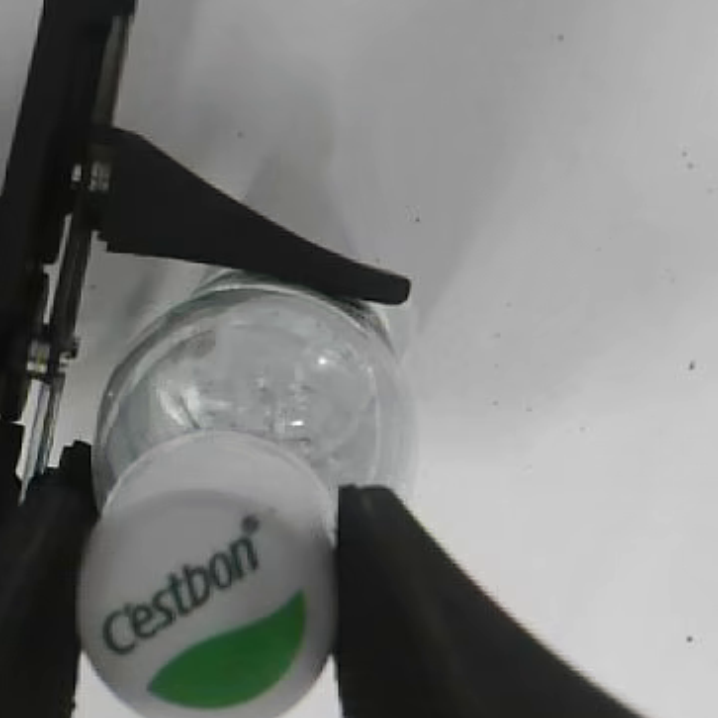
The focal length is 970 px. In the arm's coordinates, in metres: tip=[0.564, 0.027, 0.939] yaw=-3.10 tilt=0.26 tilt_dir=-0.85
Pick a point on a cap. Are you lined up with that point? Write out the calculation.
Cap: pixel (206, 606)
Spot straight below the gripper: (211, 562)
Gap right in the image ~ 0.000 m
Gap up in the image ~ -0.003 m
Image right, in the arm's axes = (cos(yaw), sin(yaw)) = (cos(-3.10), sin(-3.10)) = (-0.999, -0.042)
Image up, in the arm's axes = (-sin(yaw), cos(yaw)) = (0.042, -0.999)
Move = gap right * image right + gap up * image up = 0.000 * (-0.999, -0.042) + (-0.003) * (0.042, -0.999) = (0.000, 0.003) m
Target = tip + move = (0.564, 0.027) + (0.000, 0.003) = (0.564, 0.030) m
Distance to move = sqrt(0.000**2 + 0.003**2) = 0.003 m
Lined up (within 0.02 m)? 0.003 < 0.02, so yes
